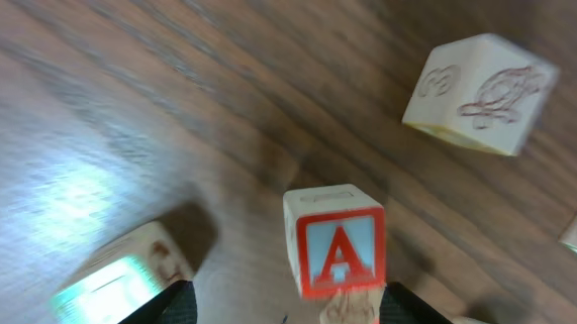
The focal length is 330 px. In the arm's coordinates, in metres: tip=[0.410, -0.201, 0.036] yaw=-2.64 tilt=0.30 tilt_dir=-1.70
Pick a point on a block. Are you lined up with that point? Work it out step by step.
Block: at (486, 82)
Where the gripper would land: (264, 243)
Offset right in the picture: about 0.065 m
Offset up in the picture: about 0.062 m
Picture right, in the arm's axes = (cos(yaw), sin(yaw)) = (cos(-2.64), sin(-2.64)) = (-0.877, -0.481)
Picture up, in the arm's axes = (-sin(yaw), cos(yaw)) = (0.481, -0.877)
Move = offset right * picture right + offset up * picture up = 0.065 * (-0.877, -0.481) + 0.062 * (0.481, -0.877) = (-0.027, -0.086) m
Target = tip + move = (0.410, -0.201) + (-0.027, -0.086) = (0.383, -0.287) m
Distance to move = sqrt((-0.027)^2 + (-0.086)^2) = 0.090 m
Lined up (within 0.02 m)? 0.090 >= 0.02, so no
